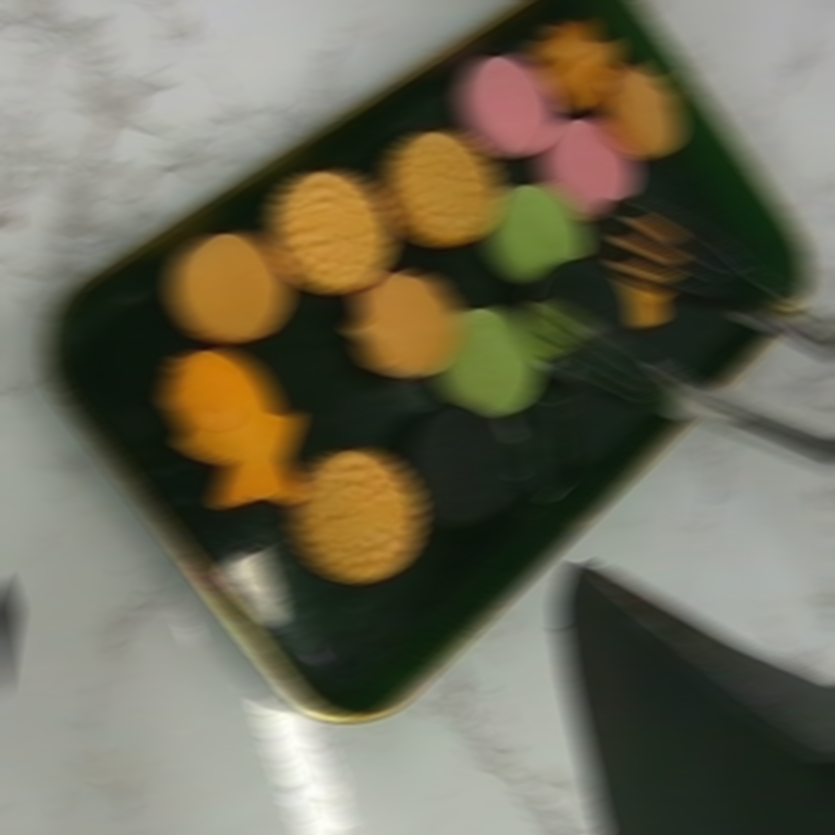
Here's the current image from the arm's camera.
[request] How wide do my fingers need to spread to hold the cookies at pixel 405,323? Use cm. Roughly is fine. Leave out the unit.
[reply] 4
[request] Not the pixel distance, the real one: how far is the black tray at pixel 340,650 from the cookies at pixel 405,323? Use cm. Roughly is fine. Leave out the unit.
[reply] 12
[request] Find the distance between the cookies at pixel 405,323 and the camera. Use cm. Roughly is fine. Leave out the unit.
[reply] 37
